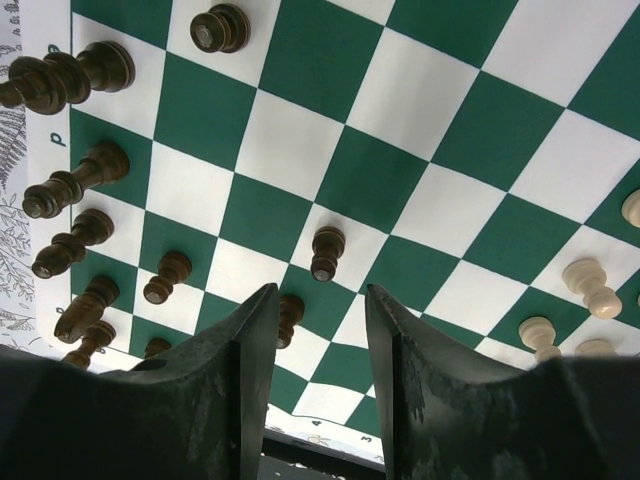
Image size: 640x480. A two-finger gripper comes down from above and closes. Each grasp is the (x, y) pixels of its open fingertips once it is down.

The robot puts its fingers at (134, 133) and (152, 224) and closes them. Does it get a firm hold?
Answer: No

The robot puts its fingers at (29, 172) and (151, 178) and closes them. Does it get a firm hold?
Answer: Yes

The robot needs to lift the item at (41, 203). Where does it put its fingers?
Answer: [[59, 134], [119, 207]]

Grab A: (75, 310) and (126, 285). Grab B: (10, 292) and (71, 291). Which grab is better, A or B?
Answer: A

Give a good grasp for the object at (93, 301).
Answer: [[59, 300], [142, 297]]

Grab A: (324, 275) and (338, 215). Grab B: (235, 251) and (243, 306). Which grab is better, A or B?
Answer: A

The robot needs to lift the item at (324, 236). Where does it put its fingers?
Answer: [[319, 292], [334, 191]]

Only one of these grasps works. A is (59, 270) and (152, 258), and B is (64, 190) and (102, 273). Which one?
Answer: B

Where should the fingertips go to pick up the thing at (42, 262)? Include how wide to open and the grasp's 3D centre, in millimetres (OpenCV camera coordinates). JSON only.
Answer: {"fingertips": [[40, 240], [137, 227]], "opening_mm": 55, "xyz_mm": [-112, -5, 185]}

